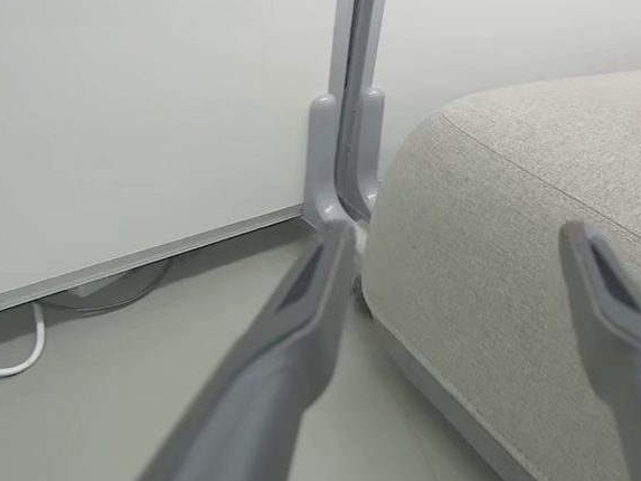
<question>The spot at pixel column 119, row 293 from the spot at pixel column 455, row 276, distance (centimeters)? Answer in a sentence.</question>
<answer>The vector from the spot at pixel column 119, row 293 to the spot at pixel column 455, row 276 has a length of 46.0cm.</answer>
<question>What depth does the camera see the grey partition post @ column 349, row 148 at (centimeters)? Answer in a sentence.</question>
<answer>The estimated depth of the grey partition post @ column 349, row 148 from the camera is 79.9cm.</answer>
